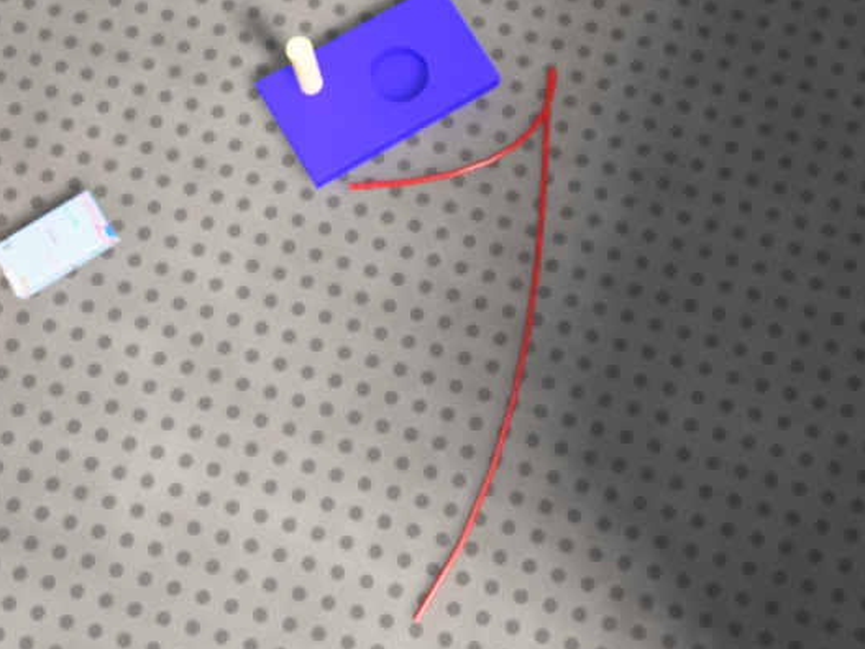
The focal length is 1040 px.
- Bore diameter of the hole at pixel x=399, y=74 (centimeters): 3
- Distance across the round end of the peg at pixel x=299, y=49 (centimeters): 1
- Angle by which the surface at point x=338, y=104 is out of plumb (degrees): 90
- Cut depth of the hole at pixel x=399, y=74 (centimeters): 1
